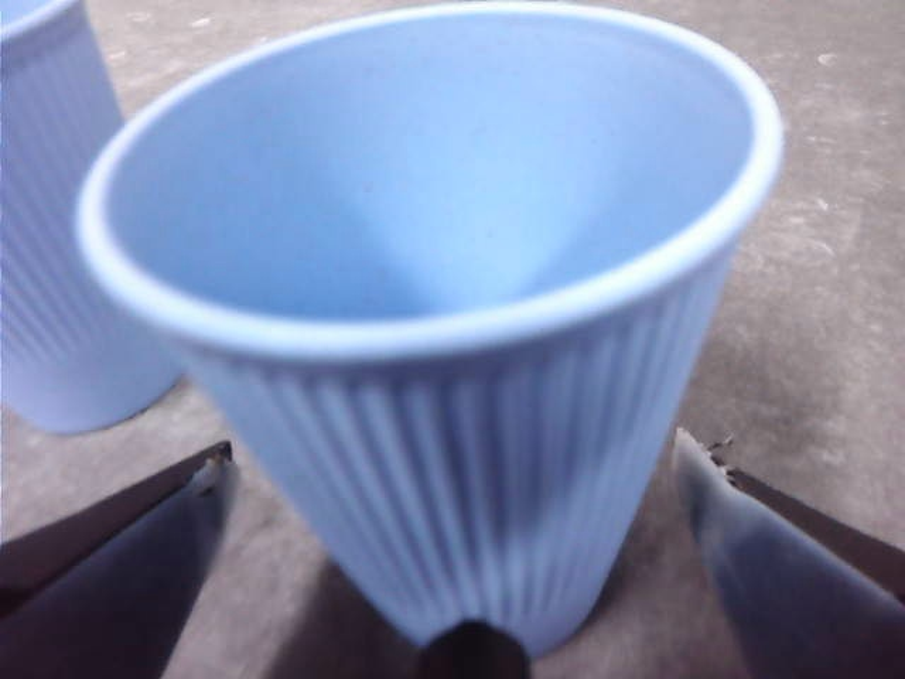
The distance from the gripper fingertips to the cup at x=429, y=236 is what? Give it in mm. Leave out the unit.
47
